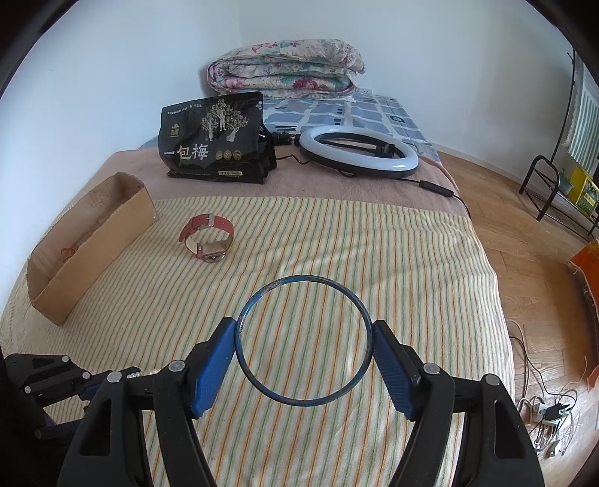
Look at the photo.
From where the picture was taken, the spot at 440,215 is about 30.4 centimetres away.
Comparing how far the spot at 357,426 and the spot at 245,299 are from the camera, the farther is the spot at 245,299.
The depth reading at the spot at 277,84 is 84.0 centimetres.
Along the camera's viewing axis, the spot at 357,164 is 35.0 centimetres out.
